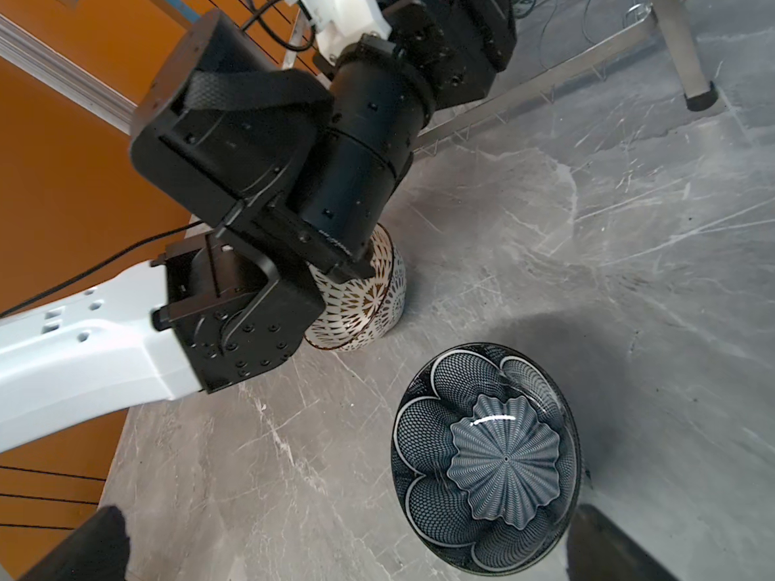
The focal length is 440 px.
Estimate how far the white patterned bowl at (357, 302) sits to the left or right of the gripper tips.
0.7 cm right
How far past the fingertips, in the pointing direction, is the white patterned bowl at (357, 302)?
A) 29.1 cm
B) 86.6 cm
C) 149.4 cm
D) 50.3 cm
A)
